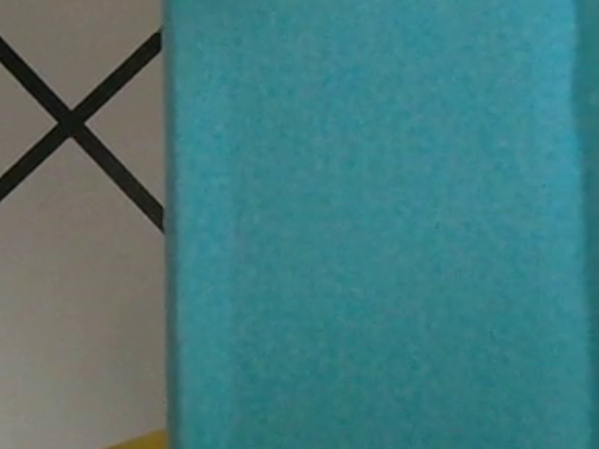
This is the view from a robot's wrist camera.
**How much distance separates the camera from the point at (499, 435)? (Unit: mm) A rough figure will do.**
57

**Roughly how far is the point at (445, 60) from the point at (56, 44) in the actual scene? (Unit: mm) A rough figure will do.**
141

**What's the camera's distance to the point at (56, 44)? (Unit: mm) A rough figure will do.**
180

